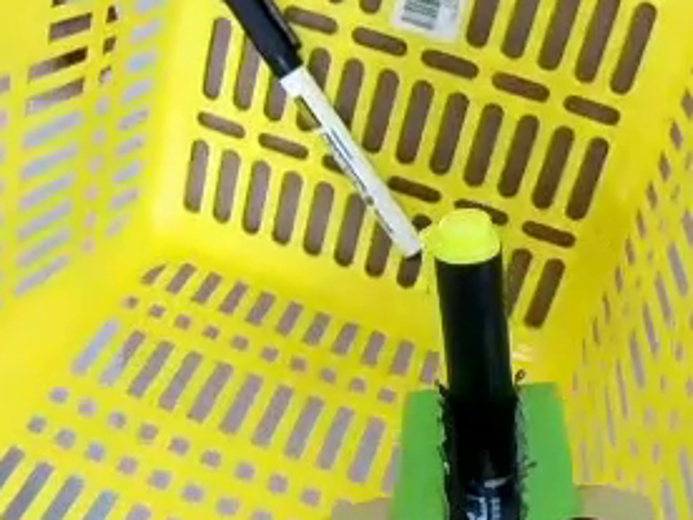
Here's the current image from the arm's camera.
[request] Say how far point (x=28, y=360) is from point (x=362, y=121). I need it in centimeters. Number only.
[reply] 15.5
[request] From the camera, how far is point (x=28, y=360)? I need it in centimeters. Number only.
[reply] 31.8
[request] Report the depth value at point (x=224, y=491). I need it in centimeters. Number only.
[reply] 30.0
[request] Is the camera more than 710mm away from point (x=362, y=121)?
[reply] No.
